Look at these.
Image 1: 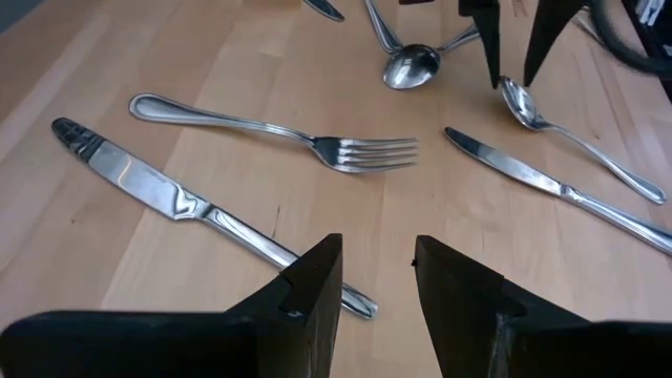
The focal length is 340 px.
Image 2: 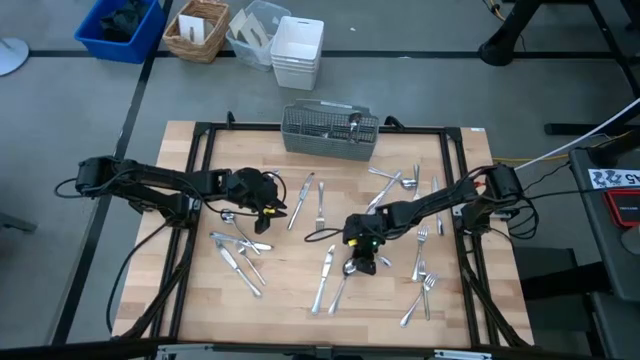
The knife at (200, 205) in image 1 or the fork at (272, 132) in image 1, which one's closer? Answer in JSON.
{"estimate": "knife"}

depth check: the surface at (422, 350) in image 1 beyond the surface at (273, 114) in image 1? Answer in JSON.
{"estimate": false}

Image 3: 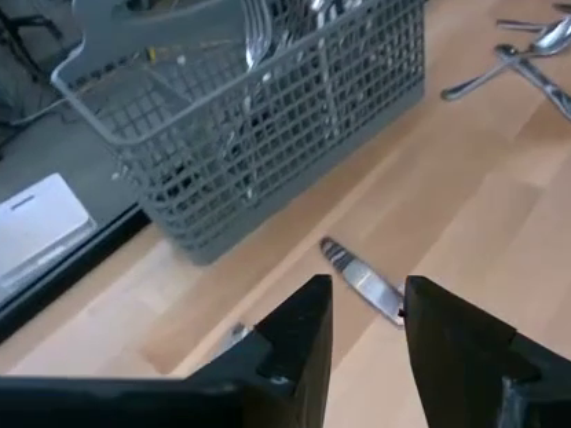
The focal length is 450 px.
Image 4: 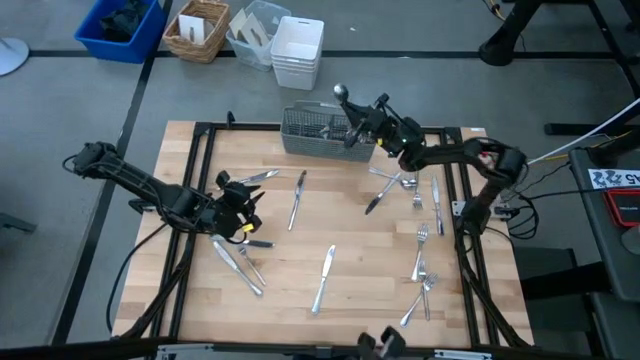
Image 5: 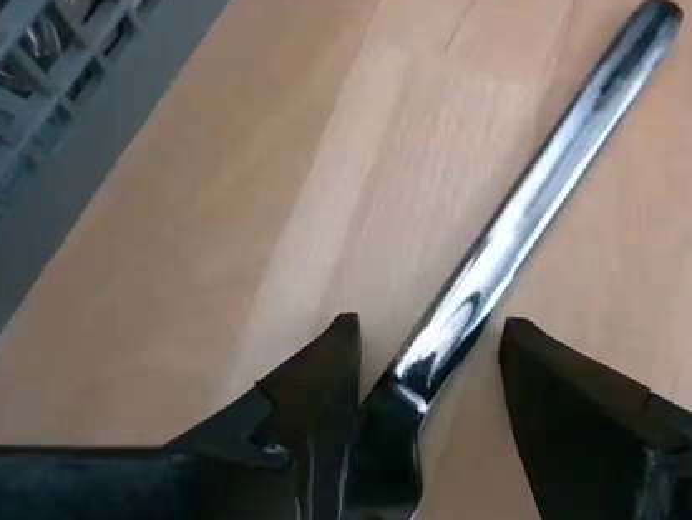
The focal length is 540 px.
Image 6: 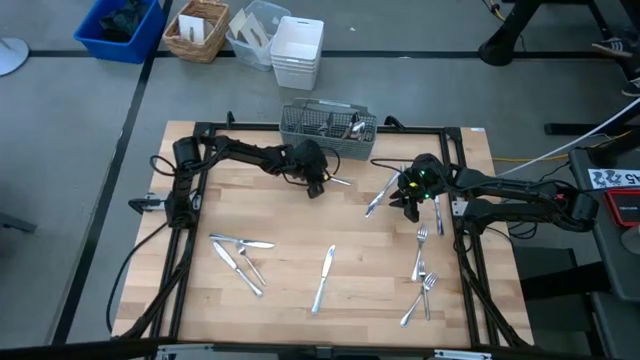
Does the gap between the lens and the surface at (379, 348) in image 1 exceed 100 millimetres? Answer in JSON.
{"estimate": true}

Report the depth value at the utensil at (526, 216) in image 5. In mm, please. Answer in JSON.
{"estimate_mm": 97}

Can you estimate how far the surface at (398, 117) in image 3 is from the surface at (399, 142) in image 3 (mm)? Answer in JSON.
{"estimate_mm": 43}

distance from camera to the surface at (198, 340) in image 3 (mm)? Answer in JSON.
{"estimate_mm": 335}

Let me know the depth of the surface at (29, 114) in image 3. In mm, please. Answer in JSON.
{"estimate_mm": 2860}

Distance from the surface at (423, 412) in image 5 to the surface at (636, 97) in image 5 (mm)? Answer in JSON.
{"estimate_mm": 74}

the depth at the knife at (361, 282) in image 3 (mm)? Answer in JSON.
{"estimate_mm": 332}

